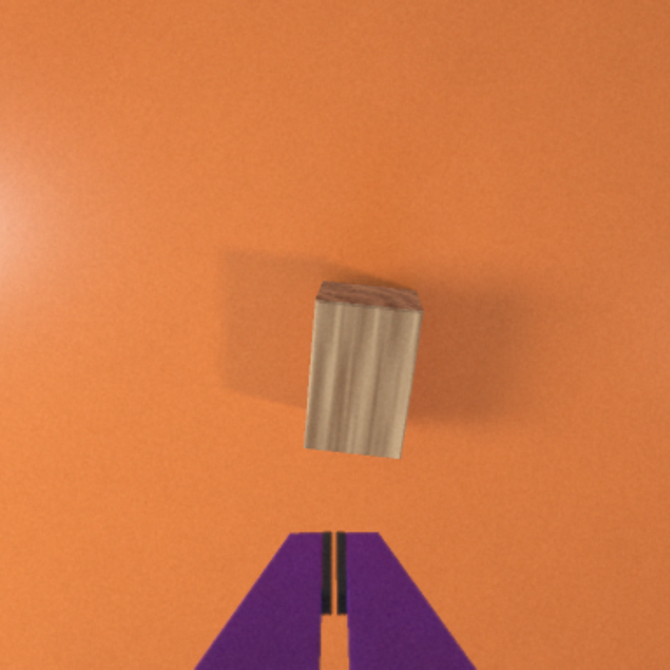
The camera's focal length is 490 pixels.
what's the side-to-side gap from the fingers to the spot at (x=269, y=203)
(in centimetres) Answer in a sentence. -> The sideways correction needed to align the end effector with the spot at (x=269, y=203) is 2.8 centimetres to the left.
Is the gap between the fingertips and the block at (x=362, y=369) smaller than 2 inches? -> No
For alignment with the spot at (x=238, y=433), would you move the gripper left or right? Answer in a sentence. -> The lateral correction needed for the spot at (x=238, y=433) is to the left.
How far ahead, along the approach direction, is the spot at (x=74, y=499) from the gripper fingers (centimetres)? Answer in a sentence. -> The forward offset of the spot at (x=74, y=499) from the gripper's fingertips along the gripper's pointing direction is 14.8 centimetres.
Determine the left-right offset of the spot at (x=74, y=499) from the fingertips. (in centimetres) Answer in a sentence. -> In the left-right direction, the spot at (x=74, y=499) is displaced from the claw by 14.5 centimetres to the left.
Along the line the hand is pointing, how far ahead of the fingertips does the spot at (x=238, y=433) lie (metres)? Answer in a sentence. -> Along the gripper's pointing direction, the spot at (x=238, y=433) lies ahead of the fingertips by 0.142 metres.
